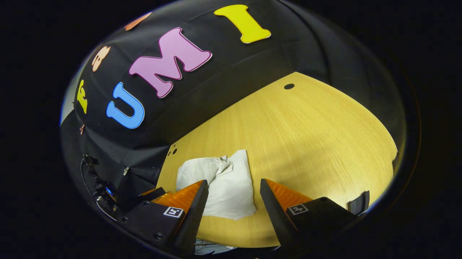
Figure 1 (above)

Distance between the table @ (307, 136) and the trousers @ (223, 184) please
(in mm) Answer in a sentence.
The estimated distance from the trousers @ (223, 184) to the table @ (307, 136) is 297 millimetres.
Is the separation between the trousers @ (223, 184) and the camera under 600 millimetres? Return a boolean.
True
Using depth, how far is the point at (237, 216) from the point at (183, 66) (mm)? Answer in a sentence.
The vector from the point at (237, 216) to the point at (183, 66) has a length of 692 millimetres.
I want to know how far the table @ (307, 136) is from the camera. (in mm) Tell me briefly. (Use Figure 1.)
Measured from the camera, the table @ (307, 136) is 280 millimetres away.
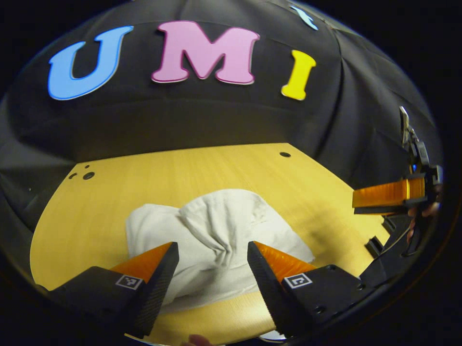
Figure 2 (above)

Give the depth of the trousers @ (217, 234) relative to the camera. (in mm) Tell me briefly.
The trousers @ (217, 234) sit 222 millimetres from the camera.
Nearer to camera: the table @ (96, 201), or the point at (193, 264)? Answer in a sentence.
Between the table @ (96, 201) and the point at (193, 264), the lens is nearest to the point at (193, 264).
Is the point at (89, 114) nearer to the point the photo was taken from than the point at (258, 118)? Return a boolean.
True
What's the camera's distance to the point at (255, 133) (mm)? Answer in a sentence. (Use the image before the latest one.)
Seen from the camera, the point at (255, 133) lies at a depth of 431 millimetres.
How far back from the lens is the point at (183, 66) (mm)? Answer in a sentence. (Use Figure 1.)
The point at (183, 66) lies at roughly 445 millimetres from the camera.
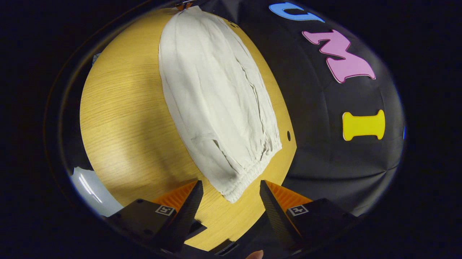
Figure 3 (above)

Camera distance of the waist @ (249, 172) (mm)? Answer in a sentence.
The z-distance from the camera to the waist @ (249, 172) is 240 millimetres.
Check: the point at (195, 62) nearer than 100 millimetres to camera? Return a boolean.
False
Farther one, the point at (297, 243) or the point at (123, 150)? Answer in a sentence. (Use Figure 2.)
Given the point at (297, 243) and the point at (123, 150), the farther one from the lens is the point at (123, 150).
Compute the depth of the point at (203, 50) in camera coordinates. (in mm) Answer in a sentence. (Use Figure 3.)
From the lens, the point at (203, 50) is about 192 millimetres away.
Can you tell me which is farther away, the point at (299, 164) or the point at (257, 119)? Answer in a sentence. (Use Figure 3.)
Comparing the point at (257, 119) and the point at (299, 164), the more distant object is the point at (299, 164).
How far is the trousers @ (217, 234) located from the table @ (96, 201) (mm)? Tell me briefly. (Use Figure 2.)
The trousers @ (217, 234) and the table @ (96, 201) are 381 millimetres apart.
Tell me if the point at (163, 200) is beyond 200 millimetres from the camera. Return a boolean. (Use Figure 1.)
False
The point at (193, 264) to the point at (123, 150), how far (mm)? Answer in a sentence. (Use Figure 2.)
Going straight from the point at (193, 264) to the point at (123, 150) covers 553 millimetres.
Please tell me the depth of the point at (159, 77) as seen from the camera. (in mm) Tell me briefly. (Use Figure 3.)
The point at (159, 77) is at a depth of 138 millimetres.
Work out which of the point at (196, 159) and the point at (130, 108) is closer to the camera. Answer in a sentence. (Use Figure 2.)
Between the point at (196, 159) and the point at (130, 108), the lens is nearest to the point at (130, 108).
